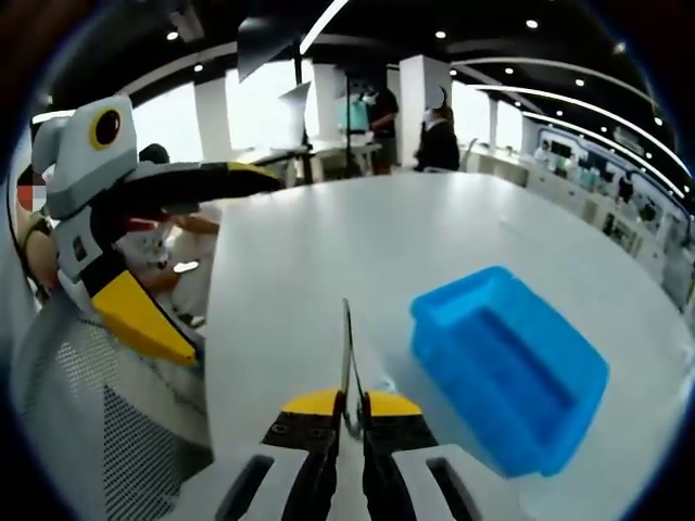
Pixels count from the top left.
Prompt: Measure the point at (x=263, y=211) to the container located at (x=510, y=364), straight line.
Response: Roughly 22.1 inches in a straight line.

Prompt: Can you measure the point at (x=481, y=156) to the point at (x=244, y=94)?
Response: Roughly 145.9 inches in a straight line.

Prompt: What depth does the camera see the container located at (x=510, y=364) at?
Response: About 6.6 inches.

